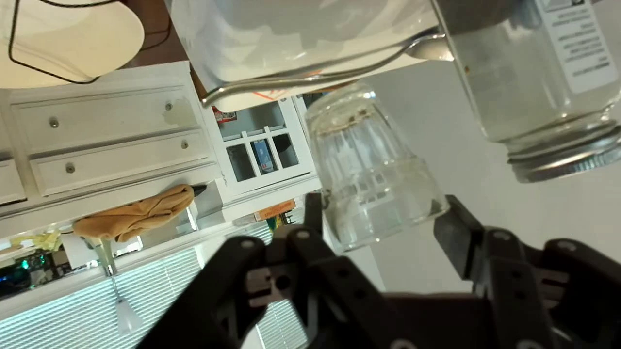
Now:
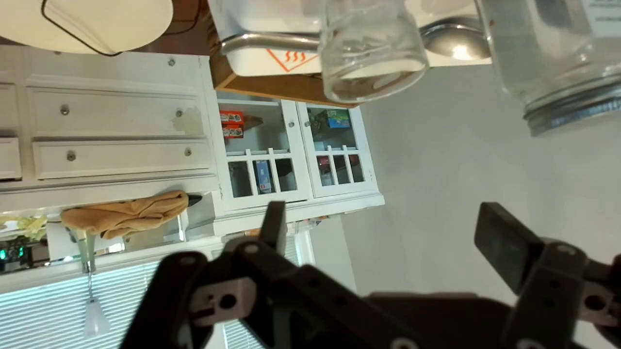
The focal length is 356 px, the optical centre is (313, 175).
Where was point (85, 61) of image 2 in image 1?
hidden
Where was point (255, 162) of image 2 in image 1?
[253, 143]
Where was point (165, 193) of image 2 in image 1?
[170, 189]
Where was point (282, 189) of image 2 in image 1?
[284, 165]
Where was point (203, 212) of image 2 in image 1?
[209, 200]
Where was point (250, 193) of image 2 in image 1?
[253, 174]
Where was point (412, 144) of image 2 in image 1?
[407, 100]
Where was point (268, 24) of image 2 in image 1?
[243, 75]
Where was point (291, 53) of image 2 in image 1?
[275, 90]
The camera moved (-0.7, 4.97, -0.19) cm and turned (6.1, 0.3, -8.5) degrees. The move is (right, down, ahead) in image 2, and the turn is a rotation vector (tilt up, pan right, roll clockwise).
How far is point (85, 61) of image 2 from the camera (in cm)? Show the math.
In image 1: hidden, so can't triangulate
Depth by eye ≈ 140.1 cm
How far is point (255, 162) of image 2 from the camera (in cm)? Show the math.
In image 1: (253, 143)
Lens distortion: small
With the camera's turn undone = (253, 143) rotated by (-6.1, -0.3, 8.5) degrees = (254, 172)
Shift in y = 172 − 162 = 10 px
Pixels from centre = 172 − 175 = -3 px
Depth = (focal length × move down − pixels from centre × move ahead) ÷ shift = (356 × 4.97 − (-3) × (-0.19)) ÷ 10 = (1769.32 − 0.57) ÷ 10 = 1768.75 ÷ 10 = 176.9 cm
